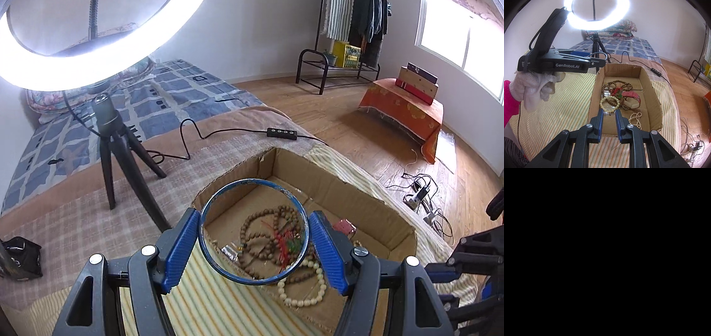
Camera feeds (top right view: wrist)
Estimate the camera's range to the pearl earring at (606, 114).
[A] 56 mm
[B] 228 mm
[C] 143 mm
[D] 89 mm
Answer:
B
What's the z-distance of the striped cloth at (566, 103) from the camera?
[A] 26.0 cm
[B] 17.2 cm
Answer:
A
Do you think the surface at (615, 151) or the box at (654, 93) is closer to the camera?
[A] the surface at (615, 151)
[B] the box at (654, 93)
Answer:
A
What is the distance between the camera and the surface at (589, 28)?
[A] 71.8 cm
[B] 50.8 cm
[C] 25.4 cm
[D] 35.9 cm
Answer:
C
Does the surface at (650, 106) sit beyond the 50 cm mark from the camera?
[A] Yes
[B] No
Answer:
B
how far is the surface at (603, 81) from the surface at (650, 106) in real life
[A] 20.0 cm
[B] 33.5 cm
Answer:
A
